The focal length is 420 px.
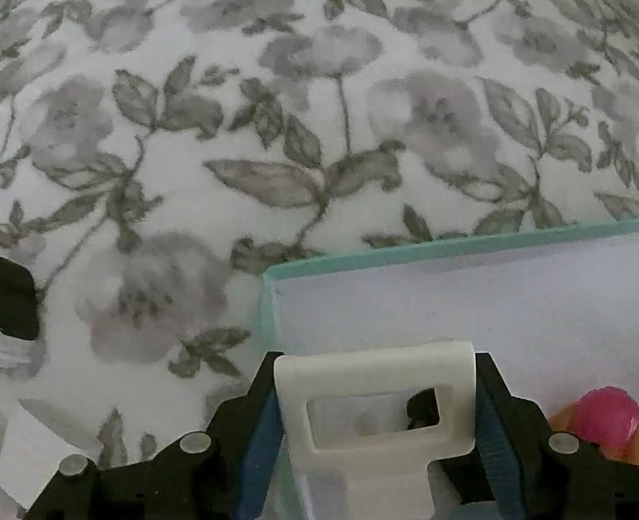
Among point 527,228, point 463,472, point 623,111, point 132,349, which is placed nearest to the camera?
point 463,472

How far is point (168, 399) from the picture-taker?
0.165 meters

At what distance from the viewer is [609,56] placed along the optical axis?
9.65 inches

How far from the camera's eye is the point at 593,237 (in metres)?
0.172

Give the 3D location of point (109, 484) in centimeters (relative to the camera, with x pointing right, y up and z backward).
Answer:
(-4.5, -4.6, -7.2)

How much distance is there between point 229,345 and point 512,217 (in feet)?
0.484

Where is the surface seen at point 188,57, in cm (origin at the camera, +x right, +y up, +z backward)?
(-8.0, 11.7, -22.2)

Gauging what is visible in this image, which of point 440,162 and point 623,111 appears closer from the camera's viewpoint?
point 440,162

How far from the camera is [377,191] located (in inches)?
7.65

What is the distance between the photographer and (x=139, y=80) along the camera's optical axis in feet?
0.709

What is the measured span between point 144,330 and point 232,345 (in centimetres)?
4.1

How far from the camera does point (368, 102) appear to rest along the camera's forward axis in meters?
0.212

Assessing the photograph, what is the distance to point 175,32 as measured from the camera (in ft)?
0.751

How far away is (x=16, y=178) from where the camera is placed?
0.195 meters

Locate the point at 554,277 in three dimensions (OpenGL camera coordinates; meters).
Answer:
(0.113, -0.009, -0.182)

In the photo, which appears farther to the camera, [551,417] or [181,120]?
[181,120]

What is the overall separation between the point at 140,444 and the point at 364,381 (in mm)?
117

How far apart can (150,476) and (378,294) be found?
0.125 m

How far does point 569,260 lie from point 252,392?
0.168m

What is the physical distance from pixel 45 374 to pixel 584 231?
0.855ft

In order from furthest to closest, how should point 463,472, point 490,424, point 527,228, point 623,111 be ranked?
point 623,111 > point 527,228 > point 463,472 > point 490,424

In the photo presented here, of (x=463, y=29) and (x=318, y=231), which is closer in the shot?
(x=318, y=231)

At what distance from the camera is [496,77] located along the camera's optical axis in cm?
22.5
